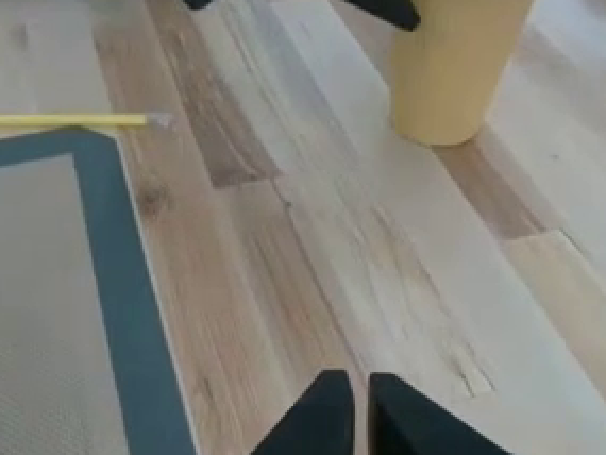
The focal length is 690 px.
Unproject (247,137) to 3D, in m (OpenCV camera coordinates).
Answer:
(-0.034, -0.054, 0.424)

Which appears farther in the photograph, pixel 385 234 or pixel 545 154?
pixel 545 154

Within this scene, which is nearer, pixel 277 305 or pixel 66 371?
pixel 66 371

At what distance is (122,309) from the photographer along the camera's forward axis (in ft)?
1.080

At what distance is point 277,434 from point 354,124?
1.205 feet

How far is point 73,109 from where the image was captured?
439 mm

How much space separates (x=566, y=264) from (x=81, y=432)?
0.251m

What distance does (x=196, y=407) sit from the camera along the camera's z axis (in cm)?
29.3

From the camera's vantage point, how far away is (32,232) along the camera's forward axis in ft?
1.195

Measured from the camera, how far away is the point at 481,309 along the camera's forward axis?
334mm

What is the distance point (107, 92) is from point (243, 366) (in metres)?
0.231

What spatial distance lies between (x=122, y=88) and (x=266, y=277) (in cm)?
18.9

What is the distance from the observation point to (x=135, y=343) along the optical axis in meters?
0.315

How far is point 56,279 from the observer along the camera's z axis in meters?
0.341

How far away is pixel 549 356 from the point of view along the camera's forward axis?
316 mm

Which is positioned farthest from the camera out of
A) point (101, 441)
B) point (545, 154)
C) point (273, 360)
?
point (545, 154)

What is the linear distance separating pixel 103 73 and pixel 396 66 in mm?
202

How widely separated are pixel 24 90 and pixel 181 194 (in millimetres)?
149

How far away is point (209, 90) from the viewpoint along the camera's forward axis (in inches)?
17.96

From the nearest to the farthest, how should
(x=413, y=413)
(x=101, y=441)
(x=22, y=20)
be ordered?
1. (x=413, y=413)
2. (x=101, y=441)
3. (x=22, y=20)

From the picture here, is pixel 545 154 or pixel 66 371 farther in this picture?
pixel 545 154

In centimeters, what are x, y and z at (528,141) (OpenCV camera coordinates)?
(13.8, -5.2, 42.6)

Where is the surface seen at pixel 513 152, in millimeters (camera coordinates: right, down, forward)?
(127, -45, 419)
